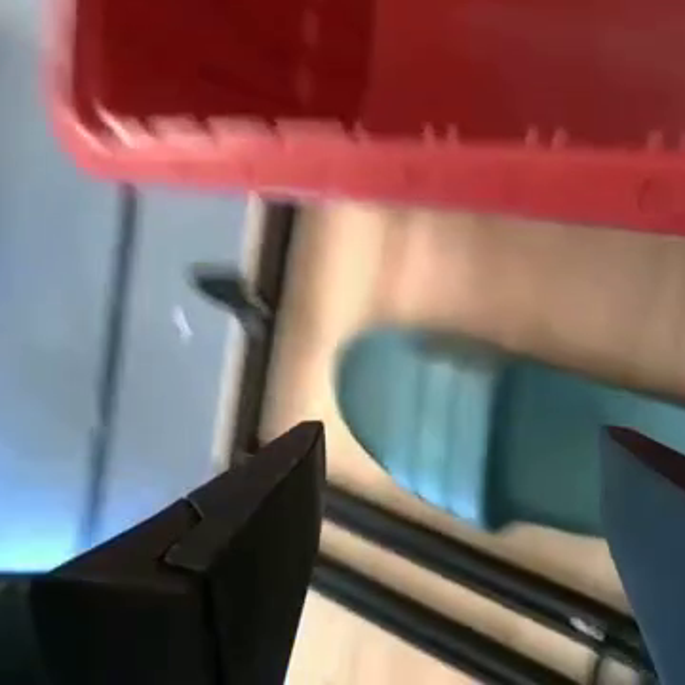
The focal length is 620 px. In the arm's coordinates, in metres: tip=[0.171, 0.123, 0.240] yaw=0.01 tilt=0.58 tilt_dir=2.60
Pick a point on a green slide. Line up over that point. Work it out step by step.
Green slide: at (476, 421)
Where the gripper would land: (669, 359)
Offset right in the image ≈ -0.096 m
Offset up in the image ≈ -0.035 m
Image right, in the arm's axes = (cos(yaw), sin(yaw)) = (cos(0.01), sin(0.01)) = (1.000, 0.010)
Image up, in the arm's axes = (-sin(yaw), cos(yaw)) = (-0.010, 1.000)
Move = offset right · image right + offset up · image up = -0.096 · (1.000, 0.010) + (-0.035) · (-0.010, 1.000) = (-0.096, -0.036) m
Goal = tip + move = (0.171, 0.123) + (-0.096, -0.036) = (0.075, 0.087) m
Distance to move = √((-0.096)² + (-0.036)²) = 0.103 m
Lined up before the move (within 0.02 m)? 0.103 ≥ 0.02, so no
